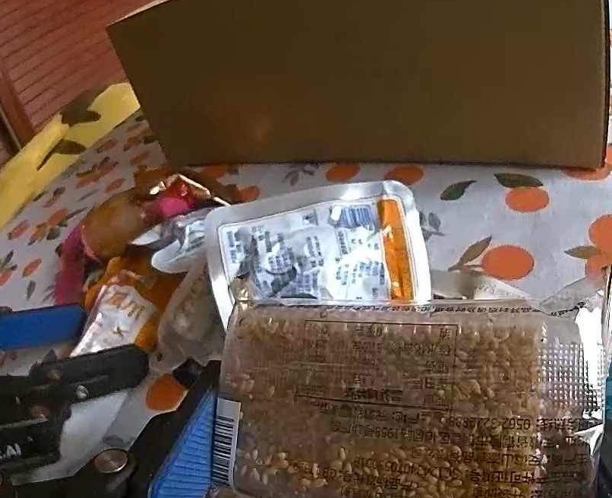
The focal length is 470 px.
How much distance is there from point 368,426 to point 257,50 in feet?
0.706

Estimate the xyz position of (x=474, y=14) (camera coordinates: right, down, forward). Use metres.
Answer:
(0.070, -0.102, 0.174)

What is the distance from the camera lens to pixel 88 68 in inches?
33.40

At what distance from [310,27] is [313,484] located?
0.205m

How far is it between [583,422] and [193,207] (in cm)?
22.2

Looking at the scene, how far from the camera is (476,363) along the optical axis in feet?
0.263

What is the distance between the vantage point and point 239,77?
0.260 metres

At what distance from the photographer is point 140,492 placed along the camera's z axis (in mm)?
69

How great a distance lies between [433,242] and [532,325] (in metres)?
0.123

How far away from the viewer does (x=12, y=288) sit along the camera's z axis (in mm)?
302

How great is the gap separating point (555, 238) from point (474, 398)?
5.03 inches

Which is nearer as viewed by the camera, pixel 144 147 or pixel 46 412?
pixel 46 412

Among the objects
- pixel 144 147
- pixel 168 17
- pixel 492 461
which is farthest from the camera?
pixel 144 147

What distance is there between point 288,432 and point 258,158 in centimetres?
23.6

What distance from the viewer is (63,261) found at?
0.974 feet

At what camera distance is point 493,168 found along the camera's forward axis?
8.88 inches

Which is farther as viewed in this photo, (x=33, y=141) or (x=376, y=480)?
(x=33, y=141)

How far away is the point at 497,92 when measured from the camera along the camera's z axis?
0.196 meters

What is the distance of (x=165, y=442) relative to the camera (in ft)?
0.269

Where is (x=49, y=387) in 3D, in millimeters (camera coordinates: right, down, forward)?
(-94, 49, 145)

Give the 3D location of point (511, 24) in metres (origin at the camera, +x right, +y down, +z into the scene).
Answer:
(0.085, -0.097, 0.170)

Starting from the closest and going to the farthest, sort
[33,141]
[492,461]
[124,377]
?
1. [492,461]
2. [124,377]
3. [33,141]
